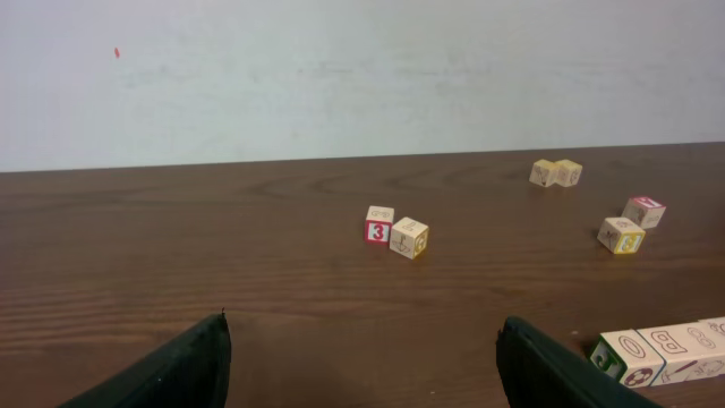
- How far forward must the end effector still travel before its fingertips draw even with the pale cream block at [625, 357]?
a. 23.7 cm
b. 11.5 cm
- b.
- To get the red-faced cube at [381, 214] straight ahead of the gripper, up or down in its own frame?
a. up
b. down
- b.
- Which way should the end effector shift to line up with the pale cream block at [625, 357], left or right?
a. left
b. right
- b.
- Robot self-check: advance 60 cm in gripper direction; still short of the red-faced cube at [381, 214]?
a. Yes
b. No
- b.
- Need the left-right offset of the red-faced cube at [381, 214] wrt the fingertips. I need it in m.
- 0.018 m right
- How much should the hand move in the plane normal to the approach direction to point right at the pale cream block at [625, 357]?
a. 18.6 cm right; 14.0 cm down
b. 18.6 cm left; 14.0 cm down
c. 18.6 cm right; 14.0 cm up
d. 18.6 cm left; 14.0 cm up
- a.
